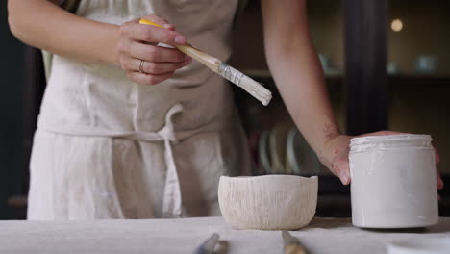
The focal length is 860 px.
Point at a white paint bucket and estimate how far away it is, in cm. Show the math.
Location: (393, 181)
Edges: (384, 136), (403, 227)
Size in pixels = √((403 − 384)² + (227 − 136)²) = 93 px
Actual size ≈ 12.2 cm
Depth = focal length × actual size ÷ size in pixels = 860 × 12.2 ÷ 93 = 112.8 cm
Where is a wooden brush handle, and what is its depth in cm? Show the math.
Location: (191, 51)
Edges: (140, 19), (217, 67)
Size in pixels = √((217 − 140)² + (67 − 19)²) = 91 px
Actual size ≈ 12.7 cm
Depth = focal length × actual size ÷ size in pixels = 860 × 12.7 ÷ 91 = 120.0 cm
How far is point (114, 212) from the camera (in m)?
1.512
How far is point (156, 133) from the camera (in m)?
1.568
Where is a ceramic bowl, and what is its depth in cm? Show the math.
Location: (268, 201)
Edges: (219, 201), (316, 201)
Size in pixels = 316 − 219 = 97 px
Actual size ≈ 12.9 cm
Depth = focal length × actual size ÷ size in pixels = 860 × 12.9 ÷ 97 = 114.4 cm
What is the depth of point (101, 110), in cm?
155.5
